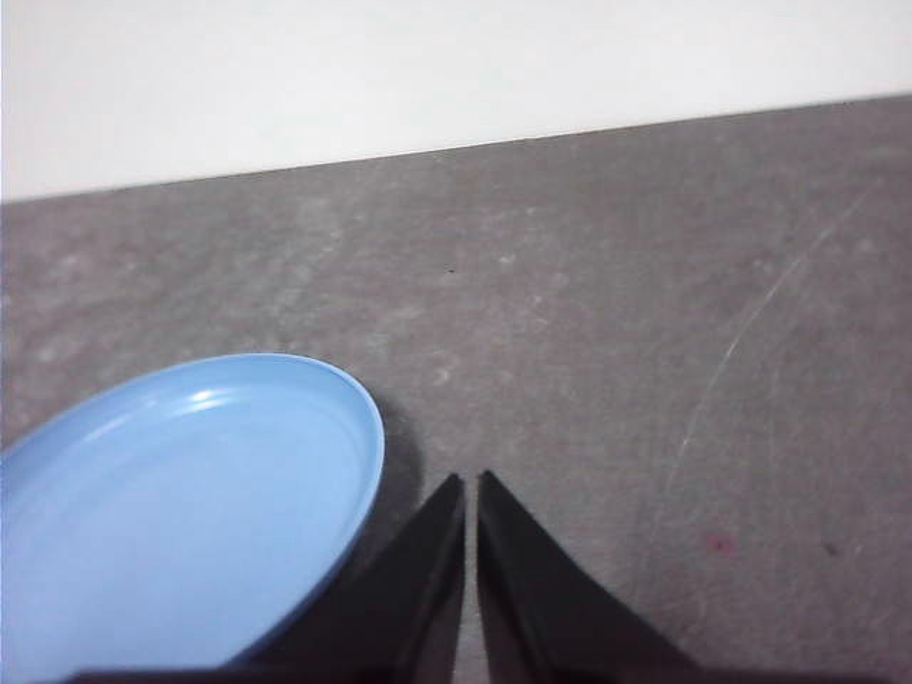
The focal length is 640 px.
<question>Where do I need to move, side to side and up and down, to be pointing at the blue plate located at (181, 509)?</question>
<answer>Left: 13 centimeters, down: 11 centimeters</answer>
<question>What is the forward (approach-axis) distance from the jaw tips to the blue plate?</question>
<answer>15 centimeters</answer>
